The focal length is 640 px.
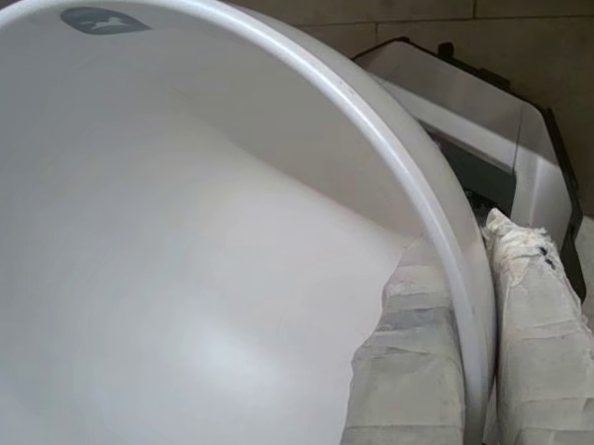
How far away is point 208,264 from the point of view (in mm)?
190

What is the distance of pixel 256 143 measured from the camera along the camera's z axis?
0.17 m

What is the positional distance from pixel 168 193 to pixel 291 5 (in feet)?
3.76

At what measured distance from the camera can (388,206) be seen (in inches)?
6.38

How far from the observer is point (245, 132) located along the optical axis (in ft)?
0.54

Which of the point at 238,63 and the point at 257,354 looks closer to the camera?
the point at 238,63

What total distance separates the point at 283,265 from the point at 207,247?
0.073ft

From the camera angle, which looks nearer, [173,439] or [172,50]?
[172,50]

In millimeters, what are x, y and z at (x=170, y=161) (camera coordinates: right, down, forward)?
(-31, -15, 175)

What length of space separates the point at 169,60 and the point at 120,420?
9.9cm

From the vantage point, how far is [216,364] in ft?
0.63

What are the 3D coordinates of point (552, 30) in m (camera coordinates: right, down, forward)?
(0.429, -0.326, 1.038)

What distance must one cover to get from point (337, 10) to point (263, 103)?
1.12 metres

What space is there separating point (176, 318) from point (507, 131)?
2.492 ft

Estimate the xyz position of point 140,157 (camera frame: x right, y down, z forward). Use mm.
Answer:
(-39, -16, 176)

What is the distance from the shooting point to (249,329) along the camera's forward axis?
0.19 m

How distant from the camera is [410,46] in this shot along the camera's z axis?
0.92 metres

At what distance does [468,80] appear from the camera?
88.4cm

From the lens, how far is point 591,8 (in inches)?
39.59

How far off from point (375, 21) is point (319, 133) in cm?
109.2
